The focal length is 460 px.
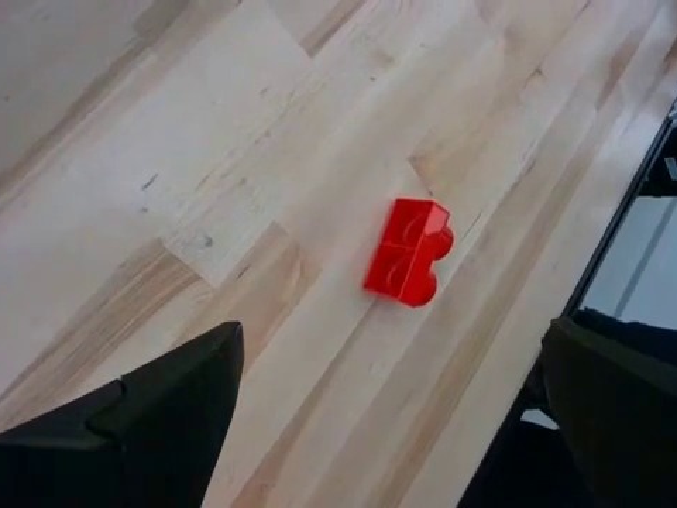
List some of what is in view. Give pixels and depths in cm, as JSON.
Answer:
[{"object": "red two-stud block", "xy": [408, 253], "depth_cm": 27.3}]

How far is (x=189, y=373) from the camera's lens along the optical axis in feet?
0.26

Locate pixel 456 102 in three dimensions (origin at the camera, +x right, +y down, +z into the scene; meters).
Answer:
(0.082, -0.106, 0.317)

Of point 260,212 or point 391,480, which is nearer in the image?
point 260,212

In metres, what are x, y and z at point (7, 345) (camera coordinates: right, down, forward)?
(-0.138, 0.038, 0.191)

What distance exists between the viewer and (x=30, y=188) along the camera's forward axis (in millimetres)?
190

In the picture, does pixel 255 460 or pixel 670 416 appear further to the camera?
pixel 255 460

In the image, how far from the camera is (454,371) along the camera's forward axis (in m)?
0.34

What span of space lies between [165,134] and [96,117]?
29 mm

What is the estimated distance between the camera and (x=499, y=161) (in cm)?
34.8

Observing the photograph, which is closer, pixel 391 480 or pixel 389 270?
pixel 389 270

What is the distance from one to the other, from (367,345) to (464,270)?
0.325 feet

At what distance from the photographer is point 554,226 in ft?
1.30

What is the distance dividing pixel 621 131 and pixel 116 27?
1.479 feet

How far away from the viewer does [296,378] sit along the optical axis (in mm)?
269

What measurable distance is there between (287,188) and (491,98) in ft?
0.60

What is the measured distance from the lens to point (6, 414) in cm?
19.4

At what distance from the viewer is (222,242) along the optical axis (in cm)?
23.7
